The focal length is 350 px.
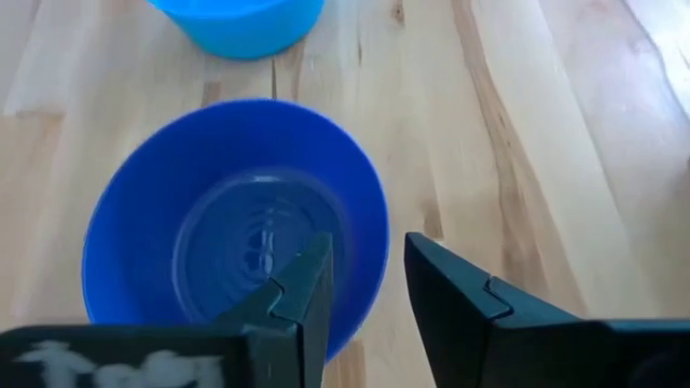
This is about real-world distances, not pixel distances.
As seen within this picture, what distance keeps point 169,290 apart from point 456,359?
139mm

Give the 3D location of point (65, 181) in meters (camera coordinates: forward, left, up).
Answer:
(0.198, 0.159, 0.007)

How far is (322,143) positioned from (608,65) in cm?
17.9

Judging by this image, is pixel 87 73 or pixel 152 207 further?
pixel 87 73

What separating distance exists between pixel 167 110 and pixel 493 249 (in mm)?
200

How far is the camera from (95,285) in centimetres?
13.4

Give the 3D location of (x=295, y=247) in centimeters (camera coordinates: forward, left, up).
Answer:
(17.4, 2.4, -2.7)

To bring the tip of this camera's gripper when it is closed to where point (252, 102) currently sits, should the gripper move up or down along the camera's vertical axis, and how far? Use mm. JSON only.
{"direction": "up", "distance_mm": 59}

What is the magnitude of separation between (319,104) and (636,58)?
0.621 ft

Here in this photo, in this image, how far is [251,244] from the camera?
0.174 m

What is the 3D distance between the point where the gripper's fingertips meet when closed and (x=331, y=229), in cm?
6.7

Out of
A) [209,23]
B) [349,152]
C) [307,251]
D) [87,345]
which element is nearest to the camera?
[87,345]

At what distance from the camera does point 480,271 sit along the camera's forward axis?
0.259ft

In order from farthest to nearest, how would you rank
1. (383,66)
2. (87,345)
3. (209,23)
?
1. (383,66)
2. (209,23)
3. (87,345)

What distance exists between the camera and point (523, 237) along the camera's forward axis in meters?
0.171

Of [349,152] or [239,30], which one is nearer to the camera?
[349,152]

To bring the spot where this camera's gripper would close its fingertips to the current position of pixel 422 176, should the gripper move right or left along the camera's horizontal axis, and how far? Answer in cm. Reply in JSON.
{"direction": "right", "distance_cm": 3.1}

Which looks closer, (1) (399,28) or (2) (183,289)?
(2) (183,289)

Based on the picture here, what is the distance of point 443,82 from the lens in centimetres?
20.8

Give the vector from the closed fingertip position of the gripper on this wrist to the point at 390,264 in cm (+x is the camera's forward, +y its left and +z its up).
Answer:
(6.2, -1.2, -1.6)

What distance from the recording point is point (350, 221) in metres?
0.166

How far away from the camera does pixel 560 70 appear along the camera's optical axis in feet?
0.676

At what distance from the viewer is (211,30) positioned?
192 mm

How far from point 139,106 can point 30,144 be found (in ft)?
0.221

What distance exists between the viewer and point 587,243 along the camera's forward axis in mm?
168

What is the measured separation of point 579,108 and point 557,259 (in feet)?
0.295

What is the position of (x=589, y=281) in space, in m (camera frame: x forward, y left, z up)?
(0.161, -0.114, -0.041)
